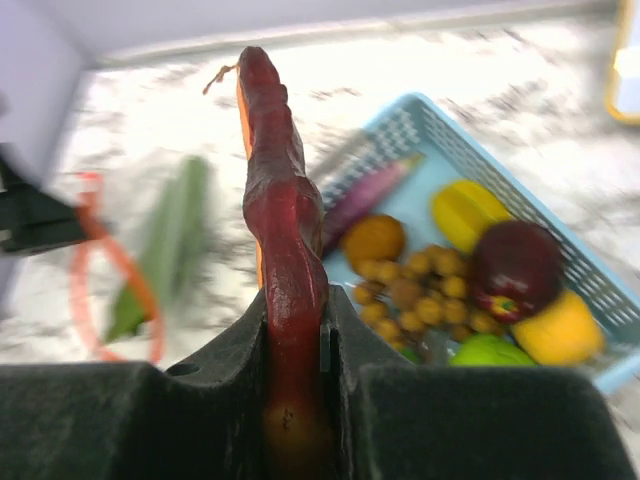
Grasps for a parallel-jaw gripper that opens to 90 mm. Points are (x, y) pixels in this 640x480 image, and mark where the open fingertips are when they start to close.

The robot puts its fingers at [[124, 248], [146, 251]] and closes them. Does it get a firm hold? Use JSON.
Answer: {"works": true}

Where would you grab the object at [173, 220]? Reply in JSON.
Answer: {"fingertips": [[120, 277], [142, 244]]}

